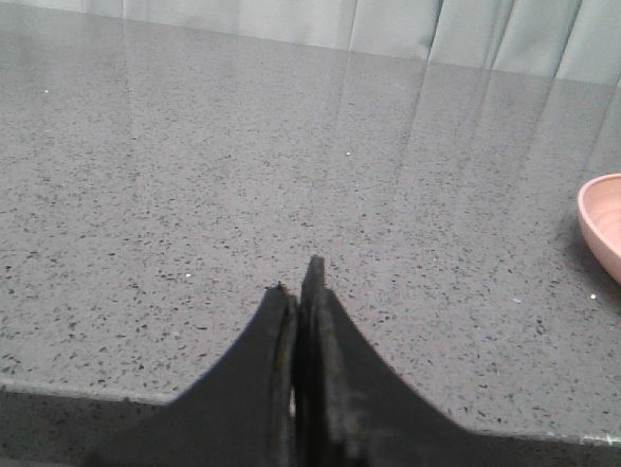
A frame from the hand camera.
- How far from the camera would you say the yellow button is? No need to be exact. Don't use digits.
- Yellow button not visible
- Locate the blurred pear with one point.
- Not in frame
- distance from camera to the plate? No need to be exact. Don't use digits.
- Thirty-four centimetres
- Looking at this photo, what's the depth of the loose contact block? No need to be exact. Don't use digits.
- No loose contact block in this image
